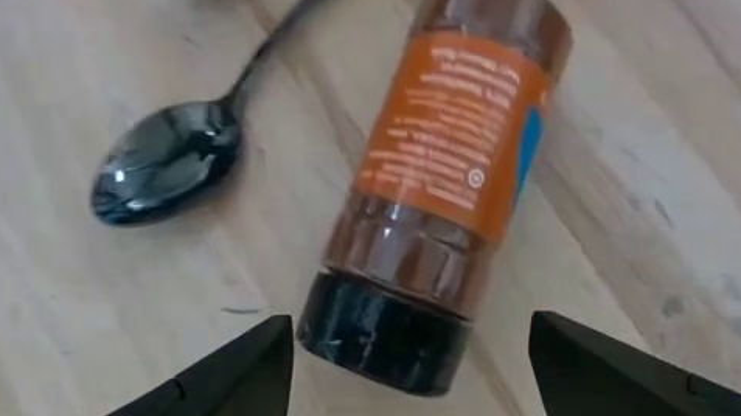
1. If the aim is to nudge the metal spoon seen at column 173, row 157 so it ends up further from the bottle seen at column 421, row 227, should the gripper contact the metal spoon seen at column 173, row 157 on its left or right side from the camera's perspective?
Right
2. From the camera's view, to sweep the metal spoon seen at column 173, row 157 away from the gripper, do you sweep to the left?
Yes
